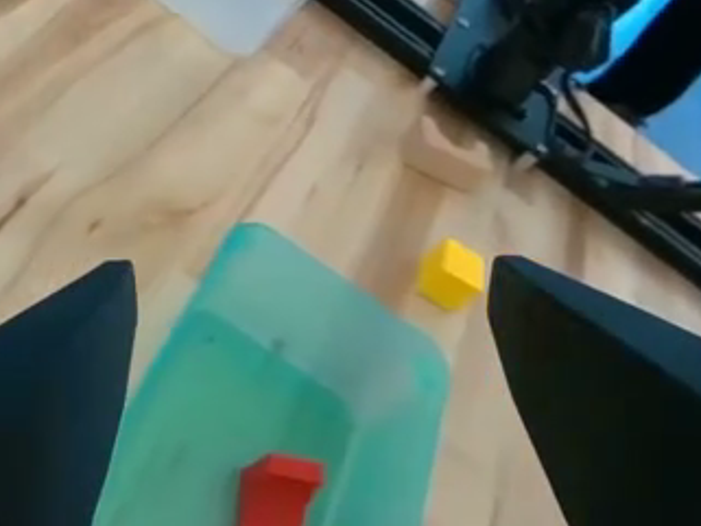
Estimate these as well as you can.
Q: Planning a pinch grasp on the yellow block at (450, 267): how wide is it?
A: About 0.041 meters.
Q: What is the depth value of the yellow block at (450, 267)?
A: About 0.443 meters.
